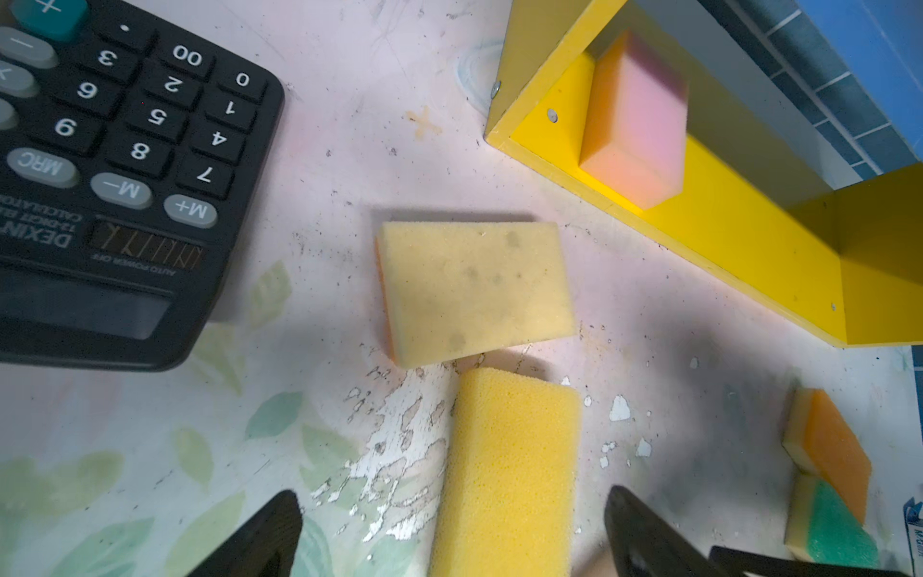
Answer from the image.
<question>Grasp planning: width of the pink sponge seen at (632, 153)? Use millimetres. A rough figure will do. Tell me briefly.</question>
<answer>The pink sponge seen at (632, 153) is roughly 74 mm across.</answer>
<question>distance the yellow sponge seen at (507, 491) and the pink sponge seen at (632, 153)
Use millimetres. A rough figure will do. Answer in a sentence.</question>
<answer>The vector from the yellow sponge seen at (507, 491) to the pink sponge seen at (632, 153) has a length of 215 mm.</answer>
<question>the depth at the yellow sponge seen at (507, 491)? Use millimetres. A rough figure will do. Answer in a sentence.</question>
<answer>From the lens, the yellow sponge seen at (507, 491) is about 165 mm away.</answer>
